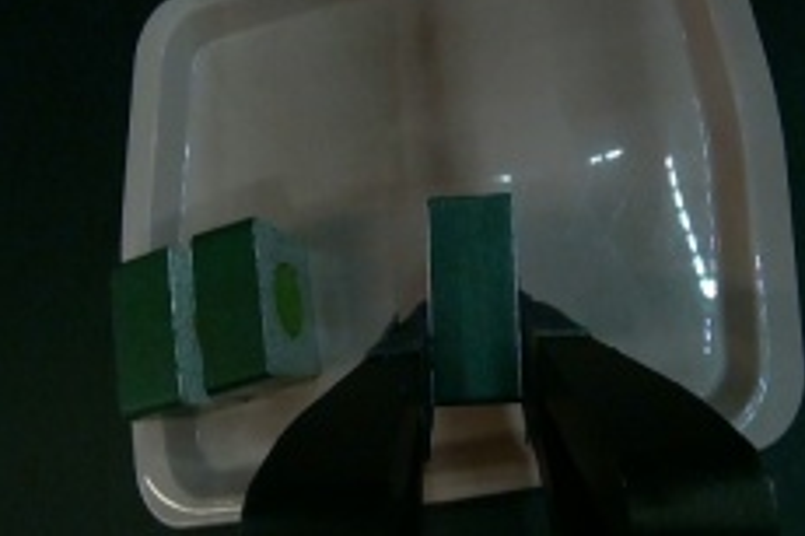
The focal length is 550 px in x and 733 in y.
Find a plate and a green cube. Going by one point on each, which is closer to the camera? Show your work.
Plate: pixel (586, 50), depth ≈ 19.3 cm
Green cube: pixel (253, 292), depth ≈ 16.5 cm
Depths: 16.5 < 19.3
Closer to the camera: green cube
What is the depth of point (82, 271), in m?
0.221
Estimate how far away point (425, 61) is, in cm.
20.3
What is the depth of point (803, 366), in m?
0.158
